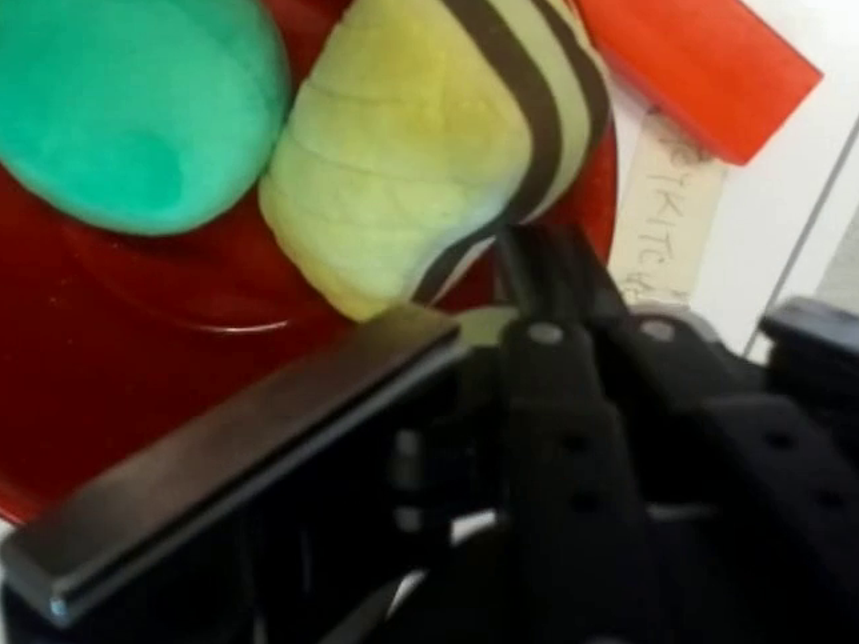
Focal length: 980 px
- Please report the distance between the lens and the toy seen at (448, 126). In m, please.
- 0.160 metres
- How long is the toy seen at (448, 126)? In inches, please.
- 2.9 inches
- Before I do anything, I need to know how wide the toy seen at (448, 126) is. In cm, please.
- 4.7 centimetres
